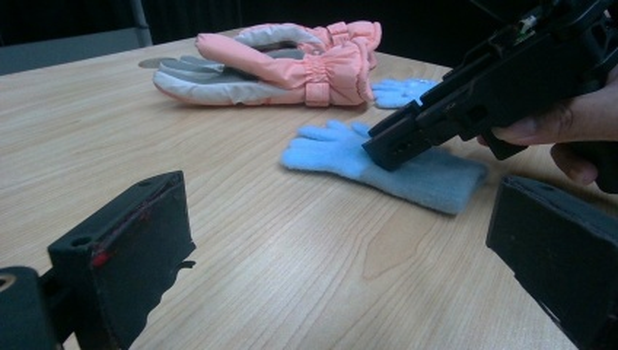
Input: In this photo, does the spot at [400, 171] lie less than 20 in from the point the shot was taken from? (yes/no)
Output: Yes
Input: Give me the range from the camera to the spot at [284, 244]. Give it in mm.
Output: That's 169 mm.
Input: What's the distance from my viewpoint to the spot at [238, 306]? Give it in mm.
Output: 139 mm from the camera.
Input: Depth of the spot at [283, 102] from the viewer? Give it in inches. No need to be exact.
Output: Close to 12 in.
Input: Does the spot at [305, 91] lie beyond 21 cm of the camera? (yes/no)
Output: Yes
